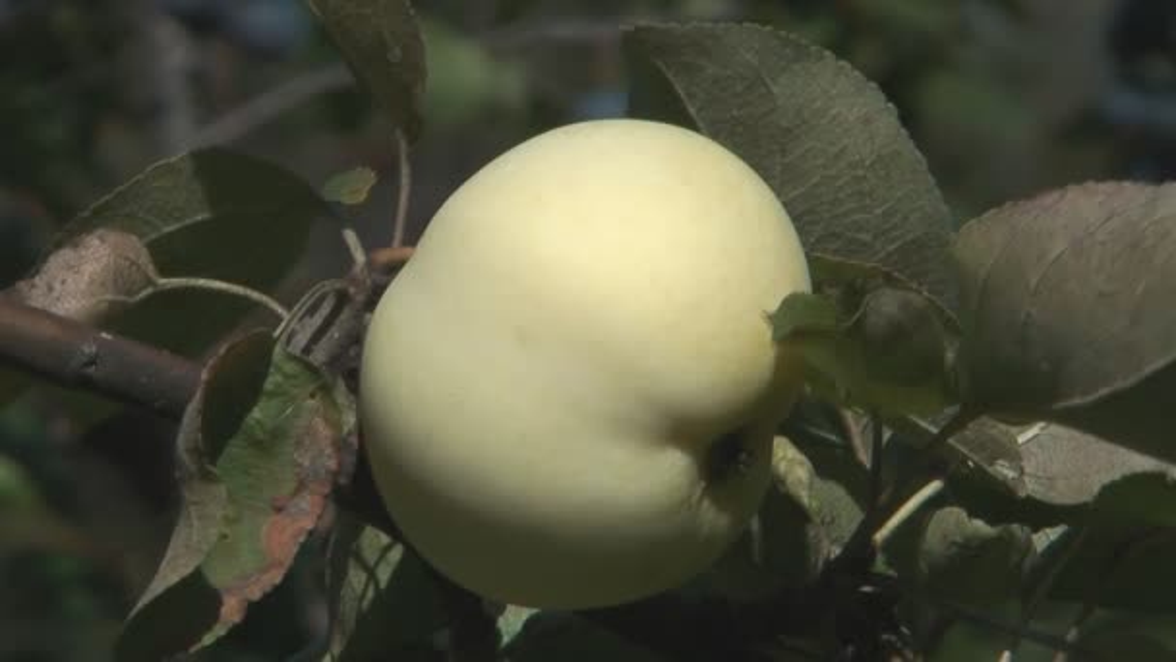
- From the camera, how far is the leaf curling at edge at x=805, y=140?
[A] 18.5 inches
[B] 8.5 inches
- [A] 18.5 inches
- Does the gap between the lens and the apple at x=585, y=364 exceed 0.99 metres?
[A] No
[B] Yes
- [A] No
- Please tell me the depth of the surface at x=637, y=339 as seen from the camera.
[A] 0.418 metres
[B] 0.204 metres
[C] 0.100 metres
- [A] 0.418 metres
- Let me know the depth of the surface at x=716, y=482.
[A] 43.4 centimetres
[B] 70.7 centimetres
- [A] 43.4 centimetres
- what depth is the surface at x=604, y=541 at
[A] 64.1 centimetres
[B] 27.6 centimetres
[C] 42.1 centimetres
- [C] 42.1 centimetres
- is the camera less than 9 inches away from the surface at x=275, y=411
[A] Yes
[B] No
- [B] No
